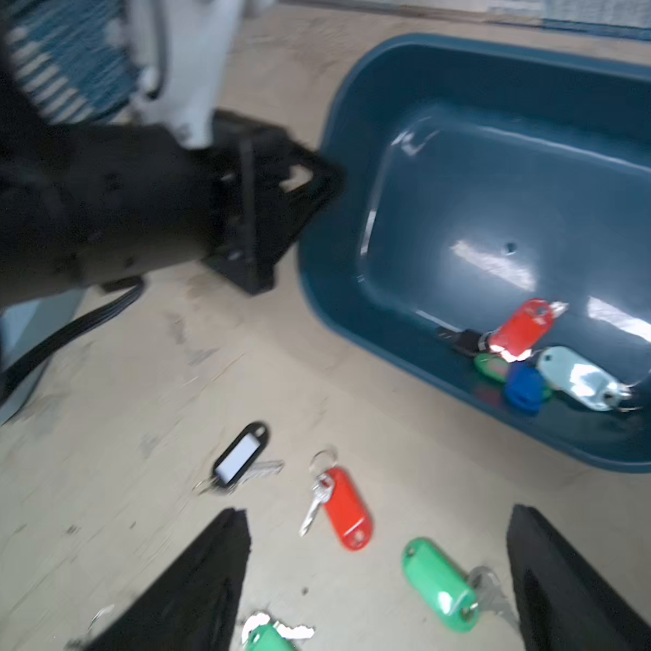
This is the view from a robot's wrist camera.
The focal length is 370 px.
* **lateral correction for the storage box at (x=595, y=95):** Right.
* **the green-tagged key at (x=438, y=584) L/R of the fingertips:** Right.
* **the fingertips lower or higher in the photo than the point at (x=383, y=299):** Lower.
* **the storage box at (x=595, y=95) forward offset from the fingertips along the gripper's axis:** 14.7 cm.
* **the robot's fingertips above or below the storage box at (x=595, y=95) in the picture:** Below.
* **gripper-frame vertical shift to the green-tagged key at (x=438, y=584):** Down: 12.7 cm.
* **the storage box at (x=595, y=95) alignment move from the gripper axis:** Right: 10.7 cm, then up: 10.1 cm.
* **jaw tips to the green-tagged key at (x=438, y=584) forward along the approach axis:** 6.1 cm.
